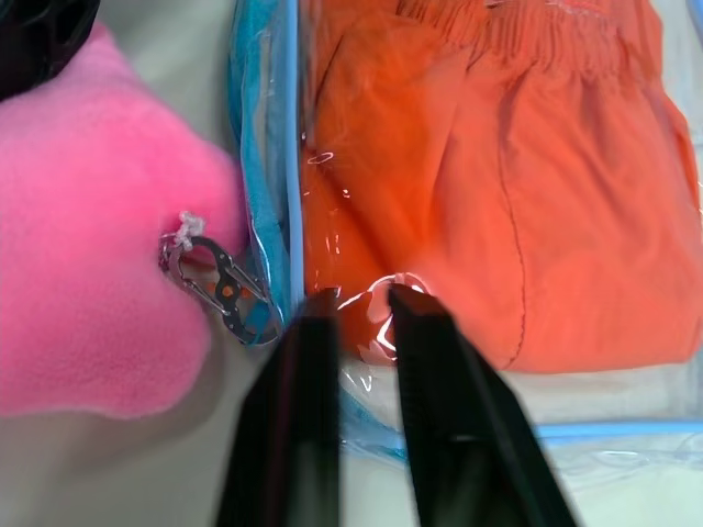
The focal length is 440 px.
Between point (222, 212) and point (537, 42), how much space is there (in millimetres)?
133

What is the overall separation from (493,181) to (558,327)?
4.8 cm

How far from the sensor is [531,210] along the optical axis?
135mm

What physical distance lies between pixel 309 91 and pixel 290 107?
1.2 cm

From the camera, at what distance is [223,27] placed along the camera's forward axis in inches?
6.19

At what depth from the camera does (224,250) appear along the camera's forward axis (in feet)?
0.35

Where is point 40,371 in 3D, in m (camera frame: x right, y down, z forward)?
(-0.057, 0.020, 0.080)

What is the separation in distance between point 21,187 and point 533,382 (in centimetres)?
14.2

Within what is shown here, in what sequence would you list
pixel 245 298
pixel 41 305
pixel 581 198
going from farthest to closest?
pixel 581 198 → pixel 245 298 → pixel 41 305

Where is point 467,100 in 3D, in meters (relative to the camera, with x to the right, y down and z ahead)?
(0.040, -0.052, 0.139)

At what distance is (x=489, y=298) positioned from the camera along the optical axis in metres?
0.12

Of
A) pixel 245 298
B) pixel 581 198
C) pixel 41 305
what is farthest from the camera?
pixel 581 198

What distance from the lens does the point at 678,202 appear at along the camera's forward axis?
0.507 feet

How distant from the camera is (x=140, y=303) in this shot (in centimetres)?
9.0

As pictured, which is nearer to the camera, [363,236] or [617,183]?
[363,236]

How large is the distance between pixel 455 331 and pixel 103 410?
0.226ft

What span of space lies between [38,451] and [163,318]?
4.4 centimetres

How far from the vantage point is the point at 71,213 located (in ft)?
0.29

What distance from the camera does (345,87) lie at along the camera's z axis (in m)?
0.13

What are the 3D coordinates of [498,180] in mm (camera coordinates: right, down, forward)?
(47, -25, 134)

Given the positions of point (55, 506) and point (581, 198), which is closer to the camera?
point (55, 506)

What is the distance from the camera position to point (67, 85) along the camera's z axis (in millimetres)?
101

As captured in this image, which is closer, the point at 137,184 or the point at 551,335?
the point at 137,184
